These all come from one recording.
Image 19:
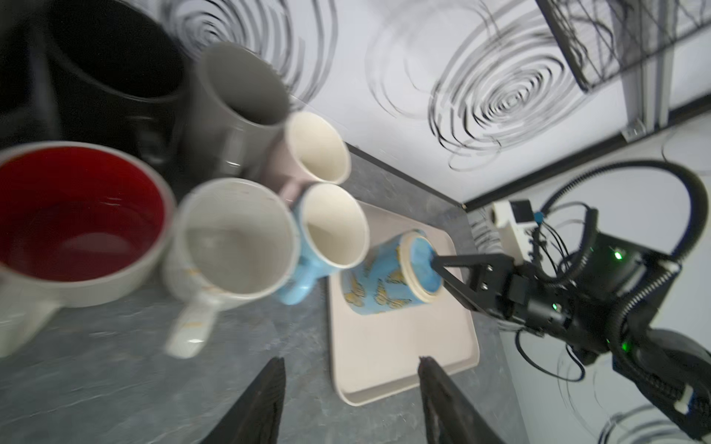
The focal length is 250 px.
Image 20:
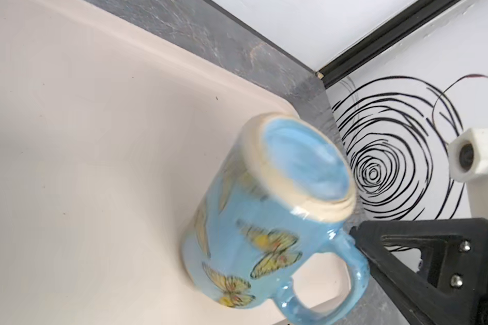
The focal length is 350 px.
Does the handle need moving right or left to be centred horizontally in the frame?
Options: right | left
left
